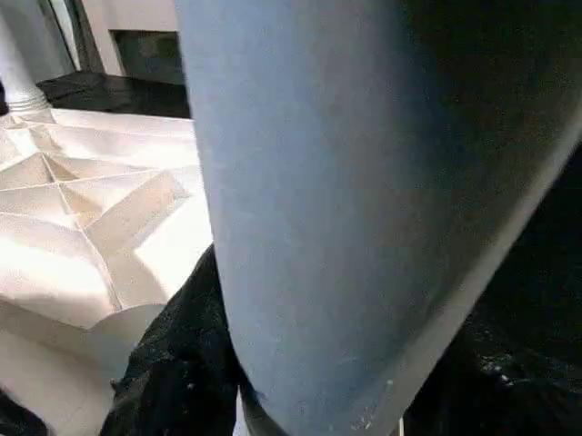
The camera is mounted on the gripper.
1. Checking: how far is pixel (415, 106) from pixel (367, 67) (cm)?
~0.6 centimetres
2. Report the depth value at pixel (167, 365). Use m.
~0.066 metres
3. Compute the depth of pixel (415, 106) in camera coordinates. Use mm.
~36 millimetres
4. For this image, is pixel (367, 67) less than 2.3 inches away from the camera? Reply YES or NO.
YES
